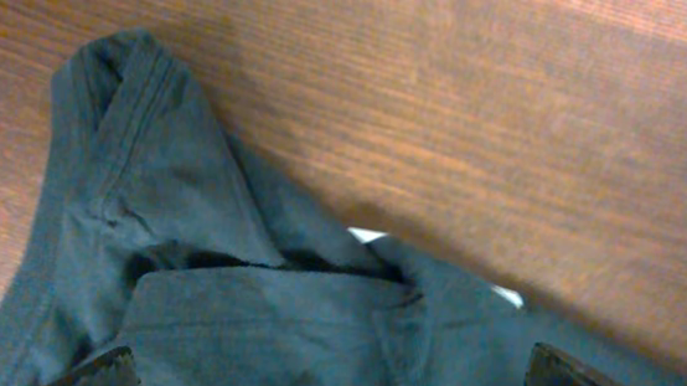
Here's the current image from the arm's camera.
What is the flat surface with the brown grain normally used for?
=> Setting things on
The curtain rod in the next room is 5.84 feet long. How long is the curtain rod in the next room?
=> 5.84 feet
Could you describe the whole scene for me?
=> A dark bluish-grey cloth with visible stitching lies in loose folds across a brown wood-grain surface. Two small white pieces show at the cloth's upper edge, and dark tips, likely parts of a gripper, poke in at the bottom. The image is slightly blurry.
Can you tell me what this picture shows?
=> A crumpled dark blue-grey piece of fabric lies on a brown wood-grain surface, with two small white bits peeking out along its edge.
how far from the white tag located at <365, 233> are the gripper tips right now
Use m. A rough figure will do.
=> 0.09
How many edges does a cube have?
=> 12 edges
